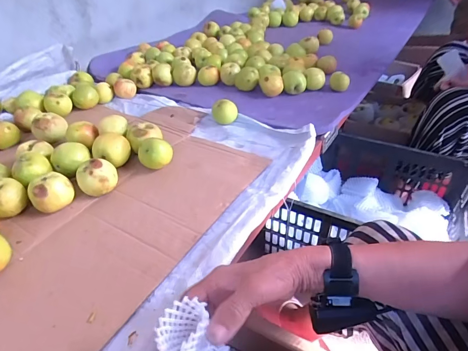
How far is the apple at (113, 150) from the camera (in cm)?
61.6
